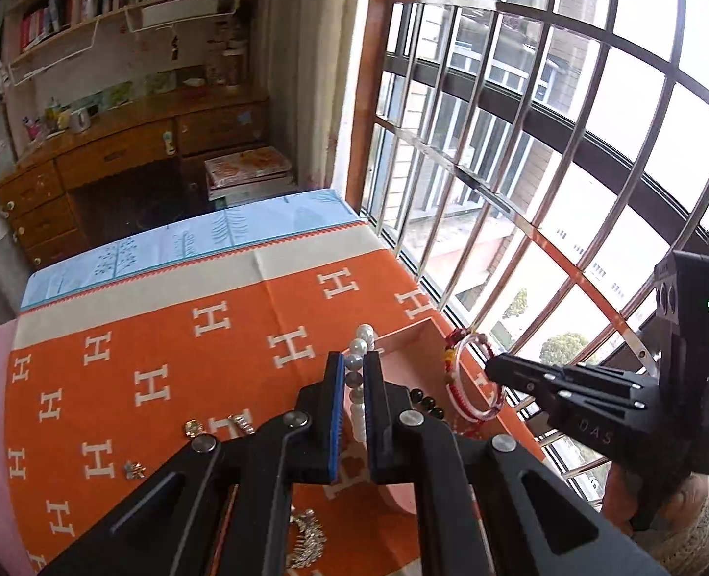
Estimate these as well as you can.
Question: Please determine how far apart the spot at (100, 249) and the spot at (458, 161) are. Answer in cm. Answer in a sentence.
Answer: The distance of the spot at (100, 249) from the spot at (458, 161) is about 75.7 centimetres.

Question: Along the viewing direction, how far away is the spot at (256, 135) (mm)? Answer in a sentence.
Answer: The z-distance from the camera to the spot at (256, 135) is 969 millimetres.

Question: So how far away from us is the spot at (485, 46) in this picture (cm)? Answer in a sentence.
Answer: The camera sees the spot at (485, 46) at a depth of 41.2 centimetres.

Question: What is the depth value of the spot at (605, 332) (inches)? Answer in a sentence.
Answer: The camera sees the spot at (605, 332) at a depth of 15.3 inches.

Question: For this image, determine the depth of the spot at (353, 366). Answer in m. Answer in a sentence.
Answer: In camera coordinates, the spot at (353, 366) has a depth of 0.122 metres.

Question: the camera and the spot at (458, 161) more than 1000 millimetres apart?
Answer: No

